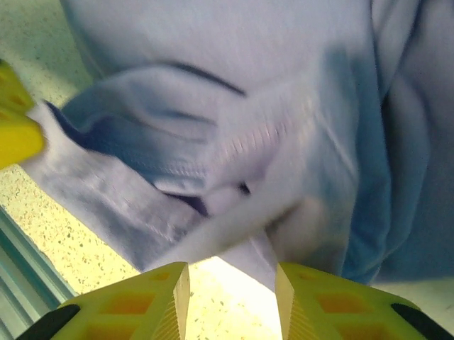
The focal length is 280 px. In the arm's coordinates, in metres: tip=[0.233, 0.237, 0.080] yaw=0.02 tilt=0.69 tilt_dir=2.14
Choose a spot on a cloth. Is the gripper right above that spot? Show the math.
Cloth: pixel (257, 134)
Going straight down, the gripper lands at: (279, 247)
Gap right in the image ≈ 0.006 m (measured in the arm's xy plane; from this camera angle, the point appears left of the landing spot)
Gap up in the image ≈ 0.051 m
Image right, in the arm's axes = (cos(yaw), sin(yaw)) = (cos(0.02), sin(0.02)) = (1.000, 0.020)
Image up, in the arm's axes = (-sin(yaw), cos(yaw)) = (-0.020, 1.000)
Move = gap right × image right + gap up × image up = 0.006 × (1.000, 0.020) + 0.051 × (-0.020, 1.000) = (0.005, 0.051) m
Target = tip + move = (0.233, 0.237) + (0.005, 0.051) = (0.238, 0.288) m
Distance to move = √(0.005² + 0.051²) = 0.051 m
Lined up (within 0.02 m)? 0.051 ≥ 0.02, so no
